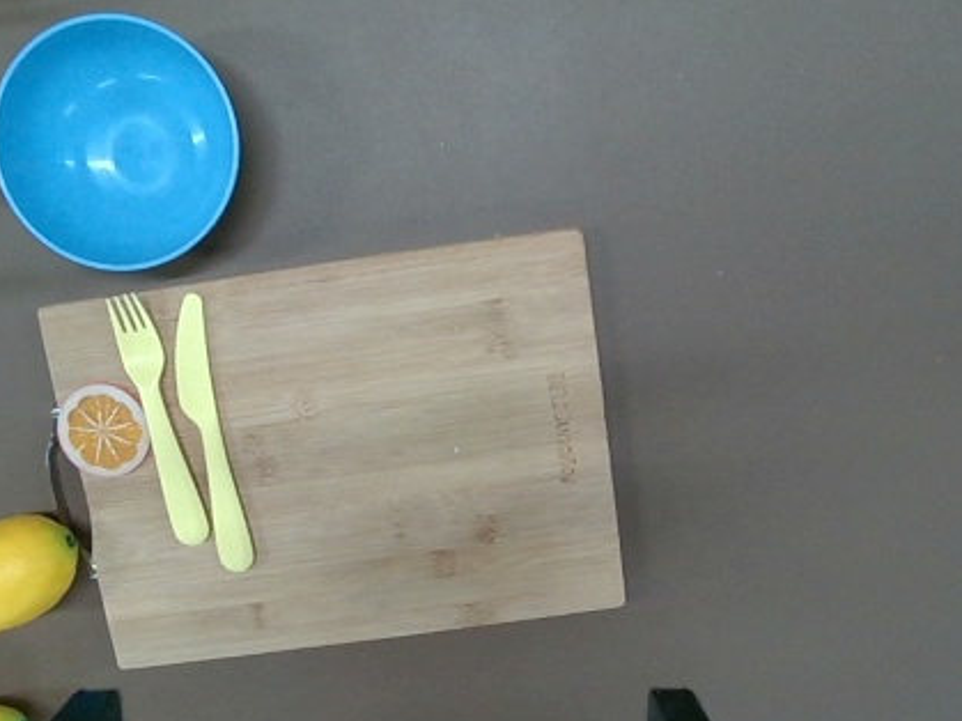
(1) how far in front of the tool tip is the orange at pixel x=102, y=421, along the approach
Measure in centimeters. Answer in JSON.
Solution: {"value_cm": 37.9}
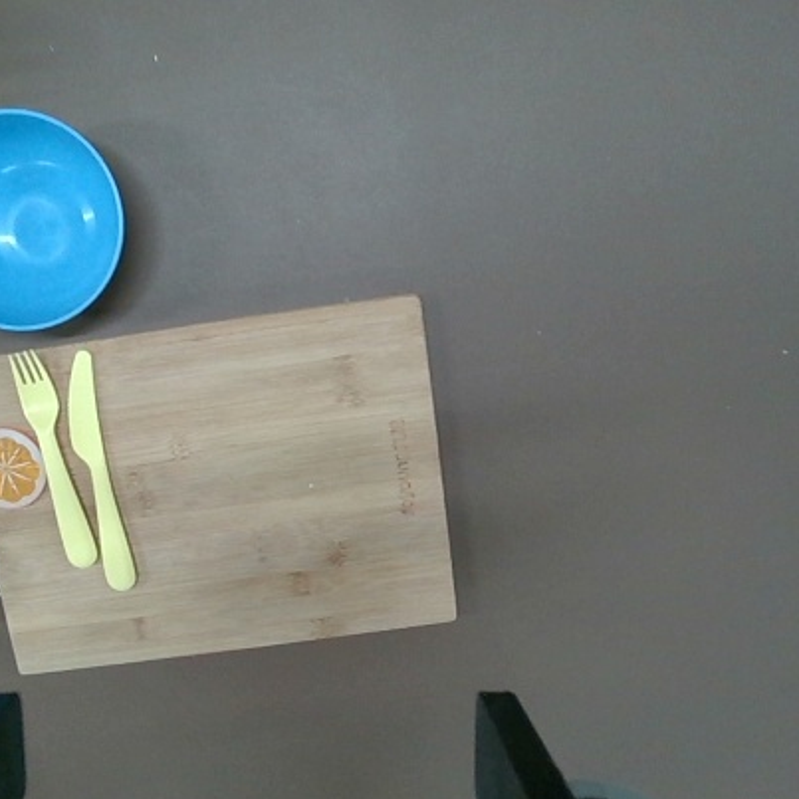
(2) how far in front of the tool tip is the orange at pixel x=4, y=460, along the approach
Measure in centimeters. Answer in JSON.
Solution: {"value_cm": 37.9}
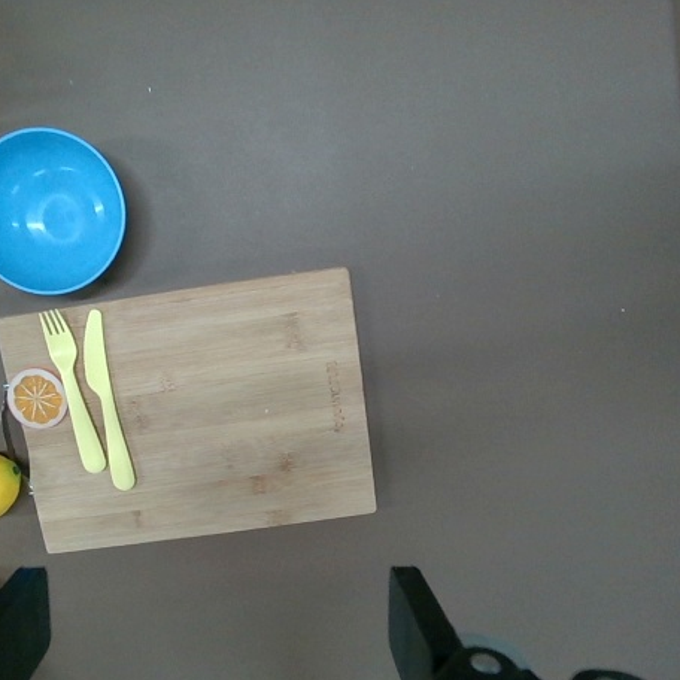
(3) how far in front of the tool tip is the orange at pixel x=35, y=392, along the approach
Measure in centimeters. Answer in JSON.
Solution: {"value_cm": 37.9}
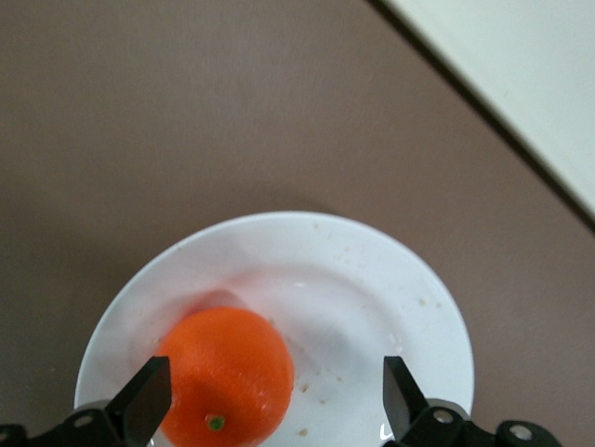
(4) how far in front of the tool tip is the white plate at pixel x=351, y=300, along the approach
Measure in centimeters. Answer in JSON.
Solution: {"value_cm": 5.0}
